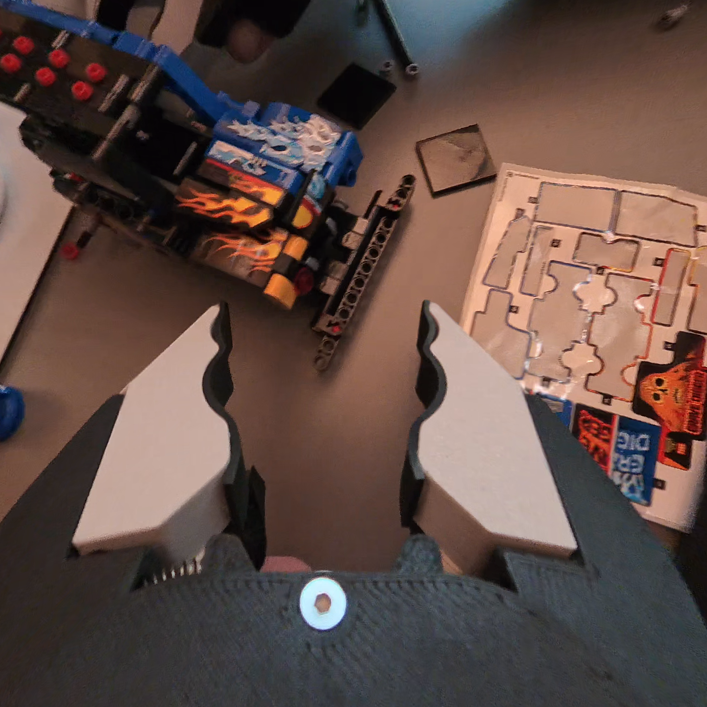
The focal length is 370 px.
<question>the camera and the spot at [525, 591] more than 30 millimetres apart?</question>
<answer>Yes</answer>
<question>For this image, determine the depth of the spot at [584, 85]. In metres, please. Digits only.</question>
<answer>0.197</answer>
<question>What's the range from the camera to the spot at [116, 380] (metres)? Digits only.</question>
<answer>0.186</answer>
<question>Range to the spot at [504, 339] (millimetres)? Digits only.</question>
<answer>173</answer>
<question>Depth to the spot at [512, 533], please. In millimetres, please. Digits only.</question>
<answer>64</answer>
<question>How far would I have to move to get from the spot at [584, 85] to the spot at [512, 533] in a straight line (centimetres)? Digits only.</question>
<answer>23.2</answer>
